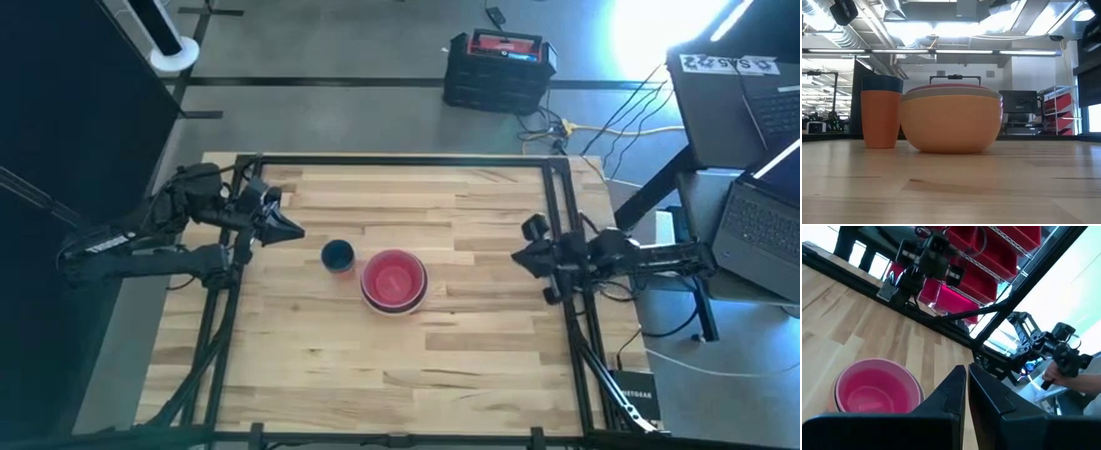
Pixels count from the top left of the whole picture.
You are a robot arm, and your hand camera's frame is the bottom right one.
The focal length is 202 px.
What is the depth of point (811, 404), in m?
0.36
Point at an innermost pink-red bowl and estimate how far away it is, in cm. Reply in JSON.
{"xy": [877, 389], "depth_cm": 41.8}
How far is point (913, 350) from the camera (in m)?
0.65
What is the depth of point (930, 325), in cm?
82.1
